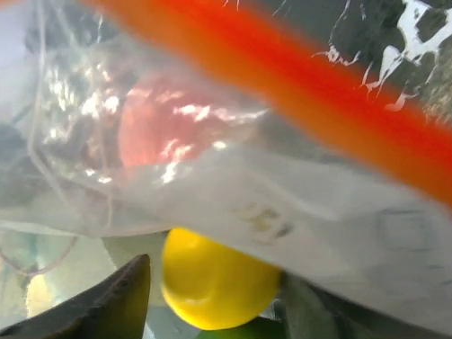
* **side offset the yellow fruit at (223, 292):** 0.004 m to the right
